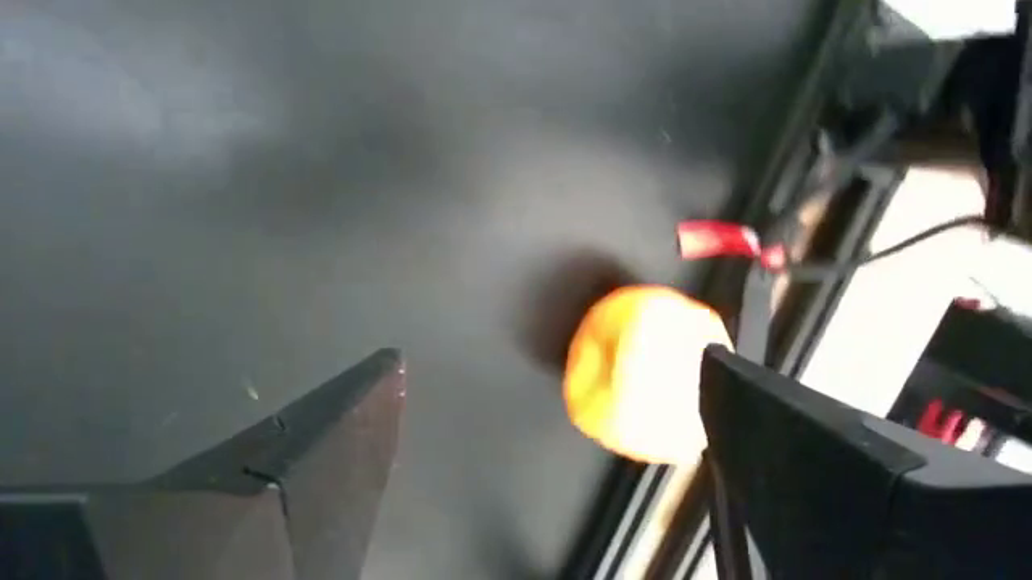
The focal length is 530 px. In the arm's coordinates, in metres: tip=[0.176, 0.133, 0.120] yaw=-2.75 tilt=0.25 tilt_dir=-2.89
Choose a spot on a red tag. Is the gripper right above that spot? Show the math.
Red tag: pixel (728, 242)
Where the gripper would land: (464, 217)
Gap right in the picture ≈ 0.125 m
Gap up in the picture ≈ -0.017 m
Picture right, in the arm's axes = (cos(yaw), sin(yaw)) = (cos(-2.75), sin(-2.75)) = (-0.924, -0.382)
Picture up, in the arm's axes = (-sin(yaw), cos(yaw)) = (0.382, -0.924)
Move = gap right * picture right + gap up * picture up = 0.125 * (-0.924, -0.382) + (-0.017) * (0.382, -0.924) = (-0.122, -0.032) m
Goal = tip + move = (0.176, 0.133) + (-0.122, -0.032) = (0.054, 0.101) m
Length of the move = sqrt((-0.122)^2 + (-0.032)^2) = 0.126 m
Lined up (within 0.02 m)? 0.126 >= 0.02, so no
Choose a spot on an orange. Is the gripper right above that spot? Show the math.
Orange: pixel (636, 392)
Where the gripper would land: (464, 217)
Gap right in the picture ≈ 0.055 m
Gap up in the picture ≈ -0.057 m
Picture right, in the arm's axes = (cos(yaw), sin(yaw)) = (cos(-2.75), sin(-2.75)) = (-0.924, -0.382)
Picture up, in the arm's axes = (-sin(yaw), cos(yaw)) = (0.382, -0.924)
Move = gap right * picture right + gap up * picture up = 0.055 * (-0.924, -0.382) + (-0.057) * (0.382, -0.924) = (-0.073, 0.032) m
Goal = tip + move = (0.176, 0.133) + (-0.073, 0.032) = (0.103, 0.165) m
Length of the move = sqrt((-0.073)^2 + 0.032^2) = 0.080 m
Lined up (within 0.02 m)? 0.080 >= 0.02, so no
